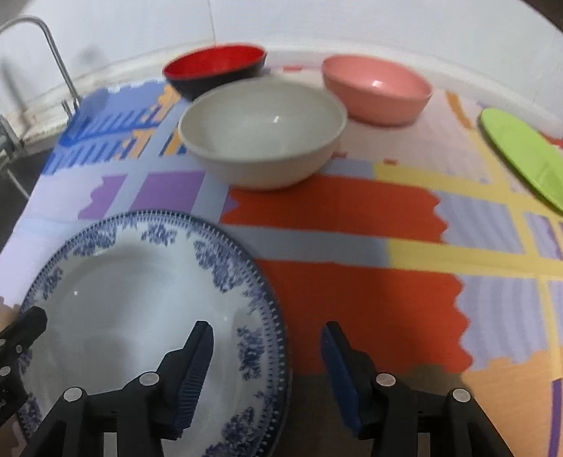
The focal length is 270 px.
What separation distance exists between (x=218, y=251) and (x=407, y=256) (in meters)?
0.131

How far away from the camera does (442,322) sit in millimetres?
149

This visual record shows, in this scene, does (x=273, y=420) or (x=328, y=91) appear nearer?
(x=273, y=420)

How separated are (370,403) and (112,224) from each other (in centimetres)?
20.8

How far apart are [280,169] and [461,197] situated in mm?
176

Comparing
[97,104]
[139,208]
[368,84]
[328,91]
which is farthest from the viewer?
[97,104]

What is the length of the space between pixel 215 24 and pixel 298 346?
0.425 metres

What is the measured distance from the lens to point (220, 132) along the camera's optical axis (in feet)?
0.763

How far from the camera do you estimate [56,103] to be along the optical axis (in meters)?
0.374

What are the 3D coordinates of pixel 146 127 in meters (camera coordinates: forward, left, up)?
(0.291, 0.165, 0.130)

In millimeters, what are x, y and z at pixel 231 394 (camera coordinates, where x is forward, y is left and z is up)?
(123, 26, -88)

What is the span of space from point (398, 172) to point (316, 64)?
0.232 m

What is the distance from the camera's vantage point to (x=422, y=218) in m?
0.199

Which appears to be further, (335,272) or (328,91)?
(328,91)

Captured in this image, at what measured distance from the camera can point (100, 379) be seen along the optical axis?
126 millimetres

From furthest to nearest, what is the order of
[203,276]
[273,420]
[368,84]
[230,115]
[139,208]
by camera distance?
[368,84], [230,115], [139,208], [203,276], [273,420]

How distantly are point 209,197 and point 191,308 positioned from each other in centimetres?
9.5

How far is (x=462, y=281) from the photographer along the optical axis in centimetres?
16.6

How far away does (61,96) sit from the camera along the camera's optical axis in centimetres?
36.7

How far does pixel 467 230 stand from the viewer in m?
0.193

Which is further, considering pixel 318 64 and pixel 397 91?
pixel 318 64

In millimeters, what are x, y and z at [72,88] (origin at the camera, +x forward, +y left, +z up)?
(288, 319, 232)

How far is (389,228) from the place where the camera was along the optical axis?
194 mm
